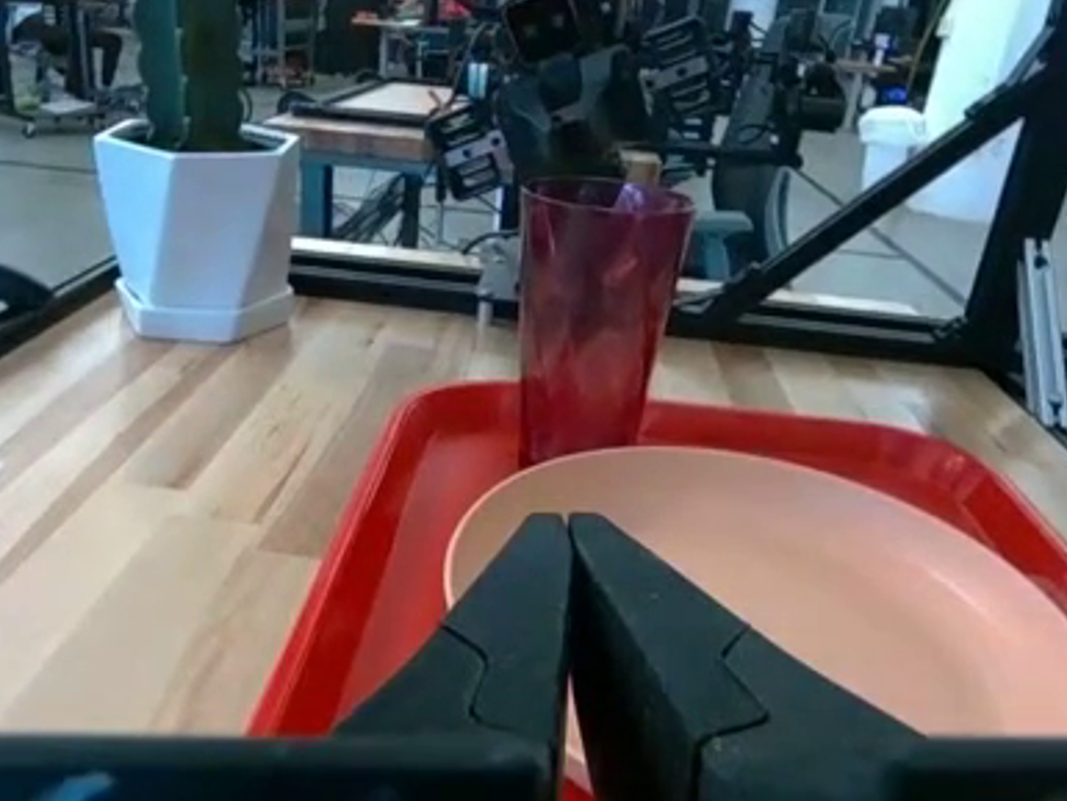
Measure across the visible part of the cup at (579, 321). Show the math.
True size: about 7.5 cm
Endpoints: (519, 320), (663, 323)
Size in the image = sqrt((663 - 519)^2 + (323 - 320)^2) = 144 px
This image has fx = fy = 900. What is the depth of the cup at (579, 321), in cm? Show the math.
Depth = focal length * true size / size in the image = 900 * 7.5 / 144 = 46.9 cm
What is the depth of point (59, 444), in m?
0.502
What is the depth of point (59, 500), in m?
0.451
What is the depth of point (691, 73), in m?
0.553
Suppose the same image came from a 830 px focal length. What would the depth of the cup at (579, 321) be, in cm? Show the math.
Depth = focal length * true size / size in the image = 830 * 7.5 / 144 = 43.2 cm
